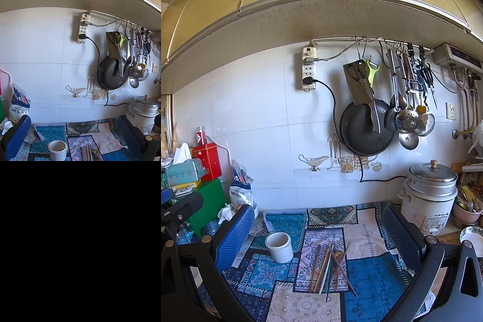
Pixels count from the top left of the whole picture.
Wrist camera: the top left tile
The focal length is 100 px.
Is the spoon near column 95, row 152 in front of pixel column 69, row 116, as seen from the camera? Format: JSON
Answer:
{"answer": true}
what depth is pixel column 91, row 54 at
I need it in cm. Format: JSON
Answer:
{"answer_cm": 65.3}
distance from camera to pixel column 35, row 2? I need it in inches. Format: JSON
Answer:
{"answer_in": 17.6}
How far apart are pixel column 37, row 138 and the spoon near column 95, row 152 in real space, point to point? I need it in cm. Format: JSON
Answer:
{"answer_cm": 37.0}
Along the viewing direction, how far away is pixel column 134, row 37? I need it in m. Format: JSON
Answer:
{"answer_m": 0.621}
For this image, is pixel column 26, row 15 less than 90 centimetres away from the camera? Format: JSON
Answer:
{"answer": true}
